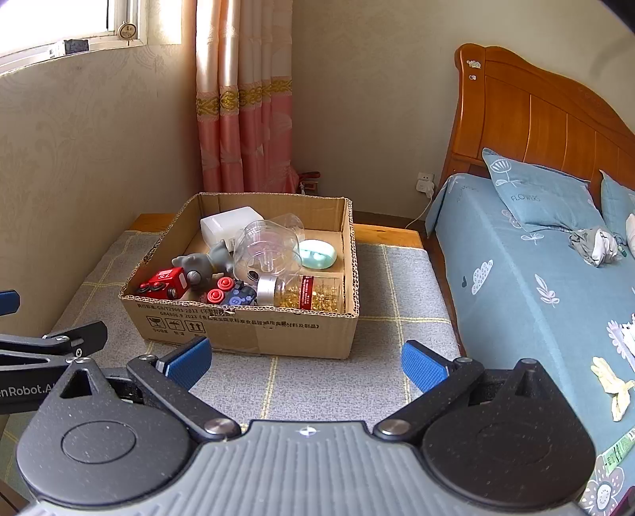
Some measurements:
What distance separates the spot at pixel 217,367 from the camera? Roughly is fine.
30 cm

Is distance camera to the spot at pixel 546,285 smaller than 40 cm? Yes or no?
no

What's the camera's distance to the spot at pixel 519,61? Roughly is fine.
79 cm

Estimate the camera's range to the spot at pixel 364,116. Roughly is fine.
119 cm

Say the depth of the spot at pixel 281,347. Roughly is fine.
30 cm

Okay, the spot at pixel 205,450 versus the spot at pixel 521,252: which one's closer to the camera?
the spot at pixel 205,450

